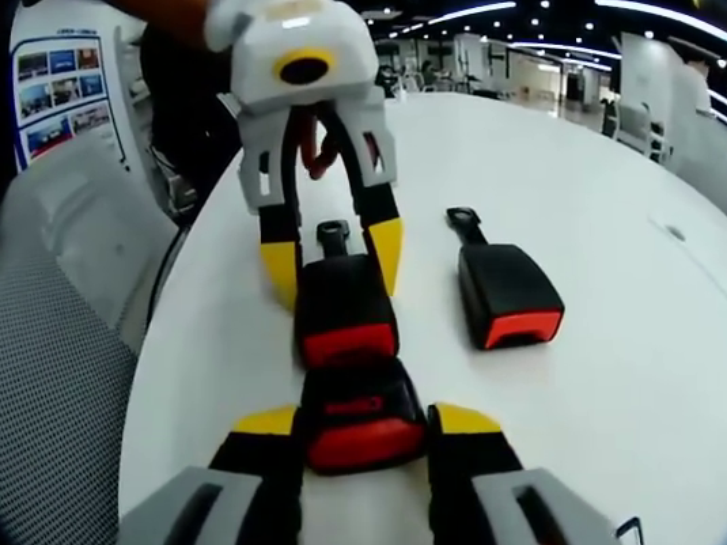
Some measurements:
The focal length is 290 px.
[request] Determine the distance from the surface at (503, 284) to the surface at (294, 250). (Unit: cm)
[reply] approx. 12 centimetres
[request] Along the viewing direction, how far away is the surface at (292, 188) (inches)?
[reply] approx. 7 inches
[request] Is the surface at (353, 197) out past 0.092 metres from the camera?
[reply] yes
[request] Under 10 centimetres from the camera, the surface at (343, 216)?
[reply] no
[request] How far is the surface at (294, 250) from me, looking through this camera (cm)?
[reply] approx. 17 centimetres
